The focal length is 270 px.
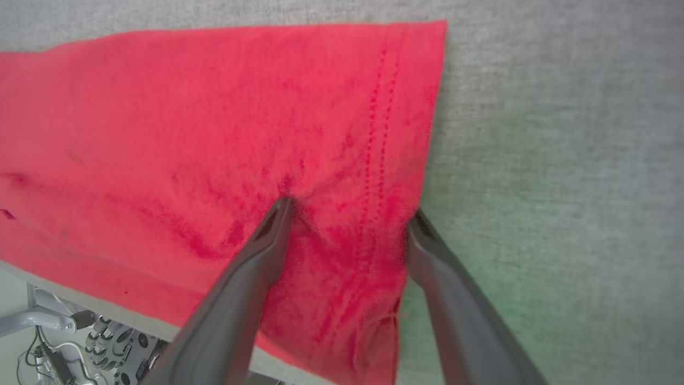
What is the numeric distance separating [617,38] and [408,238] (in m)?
0.08

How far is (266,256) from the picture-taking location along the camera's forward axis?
7.9 centimetres

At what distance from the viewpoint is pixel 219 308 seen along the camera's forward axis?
0.06 meters

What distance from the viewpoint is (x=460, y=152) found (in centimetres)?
8.5

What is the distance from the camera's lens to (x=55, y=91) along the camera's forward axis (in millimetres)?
127

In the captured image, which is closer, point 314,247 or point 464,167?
point 464,167

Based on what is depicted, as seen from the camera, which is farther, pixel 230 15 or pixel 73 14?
pixel 73 14

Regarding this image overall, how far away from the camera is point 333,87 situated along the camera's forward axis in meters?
0.09

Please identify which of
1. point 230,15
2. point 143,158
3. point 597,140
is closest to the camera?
point 597,140

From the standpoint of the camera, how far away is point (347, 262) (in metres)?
0.10

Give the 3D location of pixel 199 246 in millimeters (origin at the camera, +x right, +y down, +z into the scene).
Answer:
(-66, 25, 122)

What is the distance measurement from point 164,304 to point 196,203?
67 millimetres

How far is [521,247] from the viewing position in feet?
0.28

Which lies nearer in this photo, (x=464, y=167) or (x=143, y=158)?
(x=464, y=167)

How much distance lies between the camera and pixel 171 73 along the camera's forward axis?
107 millimetres

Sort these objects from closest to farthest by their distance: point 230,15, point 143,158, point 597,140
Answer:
1. point 597,140
2. point 230,15
3. point 143,158

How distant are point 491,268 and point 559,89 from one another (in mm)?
59

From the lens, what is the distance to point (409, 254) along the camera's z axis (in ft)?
0.29

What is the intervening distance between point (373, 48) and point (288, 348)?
0.12 metres

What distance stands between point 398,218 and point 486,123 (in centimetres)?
4.1

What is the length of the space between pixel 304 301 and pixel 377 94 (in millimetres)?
83

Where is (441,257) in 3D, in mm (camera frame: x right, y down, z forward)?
(29, 19, 76)

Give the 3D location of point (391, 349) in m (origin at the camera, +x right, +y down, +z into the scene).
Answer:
(0.020, 0.063, 0.105)
